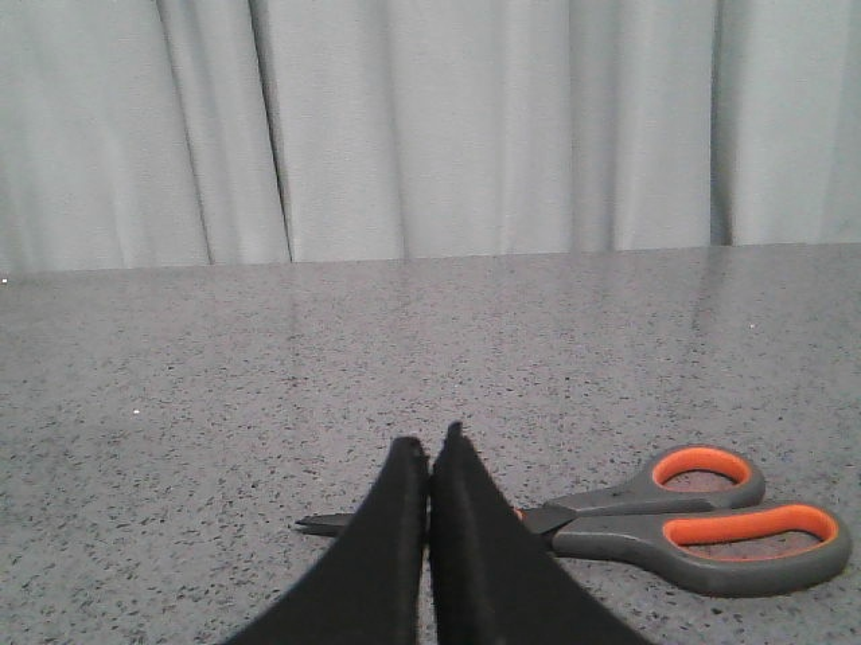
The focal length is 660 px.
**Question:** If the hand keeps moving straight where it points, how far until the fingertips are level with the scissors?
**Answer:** The scissors is 10.0 centimetres ahead.

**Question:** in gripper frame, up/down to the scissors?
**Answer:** 9.1 centimetres down in the wrist view.

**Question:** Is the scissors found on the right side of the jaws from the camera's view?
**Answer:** Yes.

